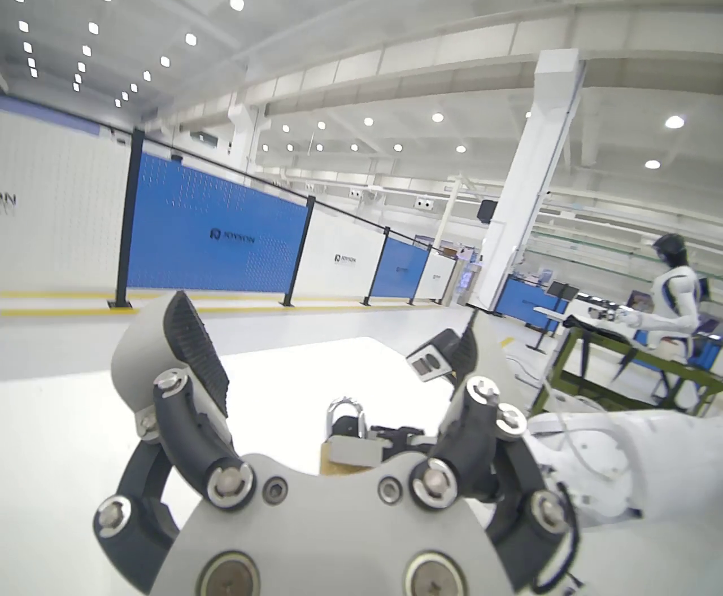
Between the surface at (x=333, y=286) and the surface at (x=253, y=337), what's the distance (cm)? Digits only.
155.7
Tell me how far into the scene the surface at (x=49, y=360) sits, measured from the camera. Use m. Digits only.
1.138
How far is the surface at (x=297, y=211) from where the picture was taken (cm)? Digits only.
259.1
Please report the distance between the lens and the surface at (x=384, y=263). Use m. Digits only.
3.898
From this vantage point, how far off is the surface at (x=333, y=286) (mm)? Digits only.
3361
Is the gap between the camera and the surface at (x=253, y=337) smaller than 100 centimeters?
no
